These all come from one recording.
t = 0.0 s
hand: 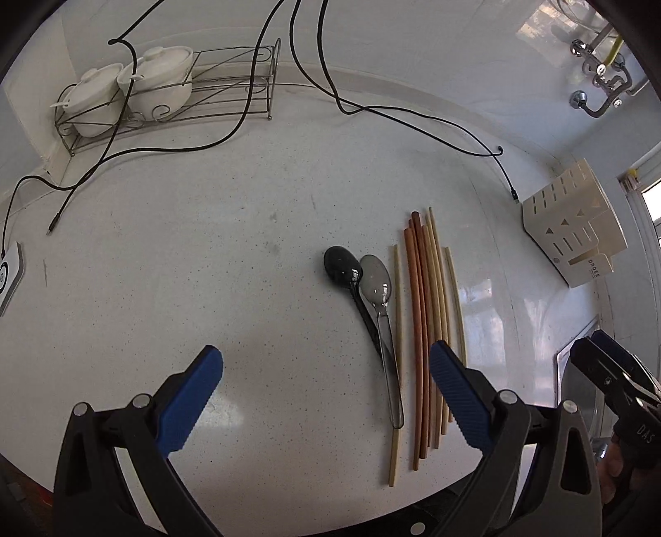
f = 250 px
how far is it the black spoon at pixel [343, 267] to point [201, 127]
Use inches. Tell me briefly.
My estimate is 9.6 inches.
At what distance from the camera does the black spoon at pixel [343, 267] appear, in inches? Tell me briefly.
Looks like 8.8 inches.
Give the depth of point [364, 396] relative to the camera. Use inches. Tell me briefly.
Close to 8.0 inches.
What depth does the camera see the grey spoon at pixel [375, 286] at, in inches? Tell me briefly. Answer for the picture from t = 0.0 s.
Its depth is about 9.2 inches.
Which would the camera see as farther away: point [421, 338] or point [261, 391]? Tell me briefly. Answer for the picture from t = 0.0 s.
Farther: point [421, 338]
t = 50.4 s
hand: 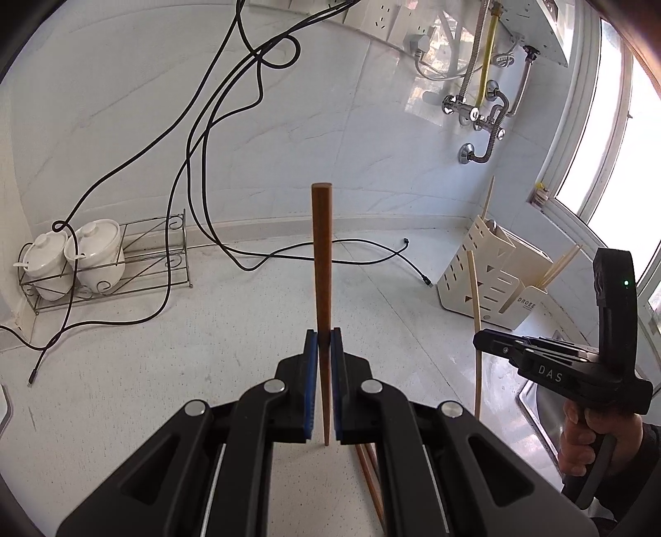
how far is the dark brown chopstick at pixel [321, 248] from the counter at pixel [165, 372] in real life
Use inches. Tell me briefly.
roughly 10.5 inches
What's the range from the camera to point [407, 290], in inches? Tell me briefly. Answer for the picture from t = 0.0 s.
It's roughly 9.5 inches from the lens.
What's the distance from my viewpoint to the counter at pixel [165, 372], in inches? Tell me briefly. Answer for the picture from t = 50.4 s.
The counter at pixel [165, 372] sits about 9.3 inches away.
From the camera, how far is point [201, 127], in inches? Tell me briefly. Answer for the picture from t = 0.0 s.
Somewhere near 9.6 inches.
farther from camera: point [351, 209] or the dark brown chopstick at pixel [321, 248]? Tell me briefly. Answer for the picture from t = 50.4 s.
Point [351, 209] lies farther out.
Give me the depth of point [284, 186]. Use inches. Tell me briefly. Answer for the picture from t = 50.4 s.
Roughly 16.5 inches.
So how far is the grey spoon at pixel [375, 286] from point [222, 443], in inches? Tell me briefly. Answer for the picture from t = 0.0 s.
The distance is about 7.7 inches.
